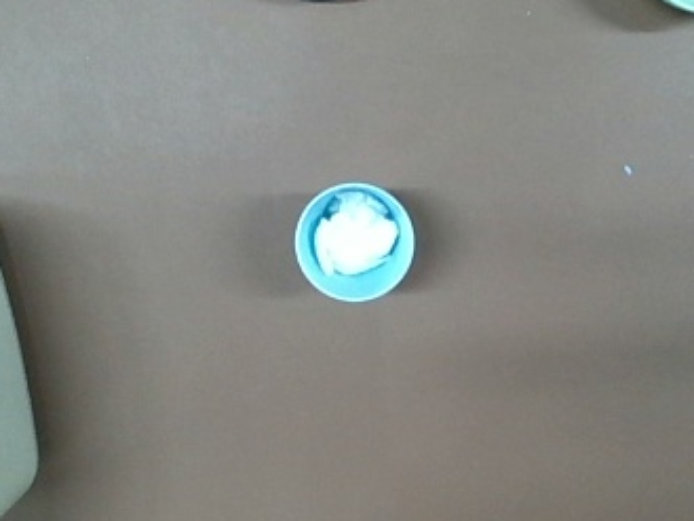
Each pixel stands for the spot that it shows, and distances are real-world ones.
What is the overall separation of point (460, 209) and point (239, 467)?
266mm

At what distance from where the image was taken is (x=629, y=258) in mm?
609

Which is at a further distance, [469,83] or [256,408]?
[256,408]

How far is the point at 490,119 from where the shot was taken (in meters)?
0.599

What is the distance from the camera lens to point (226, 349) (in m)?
0.631

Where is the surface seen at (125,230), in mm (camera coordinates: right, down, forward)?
(-165, -22, 620)

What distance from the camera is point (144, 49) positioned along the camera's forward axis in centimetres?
60.1

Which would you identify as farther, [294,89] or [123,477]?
[123,477]

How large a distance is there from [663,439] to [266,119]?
0.393m

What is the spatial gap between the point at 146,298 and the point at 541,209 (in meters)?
0.305

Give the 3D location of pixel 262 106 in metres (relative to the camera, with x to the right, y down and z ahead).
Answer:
(-0.061, -0.111, 0.604)

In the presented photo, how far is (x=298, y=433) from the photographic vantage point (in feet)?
2.094

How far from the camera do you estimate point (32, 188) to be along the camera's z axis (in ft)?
2.029

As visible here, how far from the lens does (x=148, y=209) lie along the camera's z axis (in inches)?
24.32

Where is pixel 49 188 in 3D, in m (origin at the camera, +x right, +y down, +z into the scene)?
(-0.221, -0.053, 0.618)

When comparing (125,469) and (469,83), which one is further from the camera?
(125,469)

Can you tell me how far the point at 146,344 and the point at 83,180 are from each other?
132 mm

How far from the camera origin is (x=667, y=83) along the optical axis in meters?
0.590

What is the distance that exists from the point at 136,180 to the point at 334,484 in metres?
0.279

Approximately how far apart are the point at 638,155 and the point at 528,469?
0.256 m

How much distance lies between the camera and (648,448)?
0.629 metres
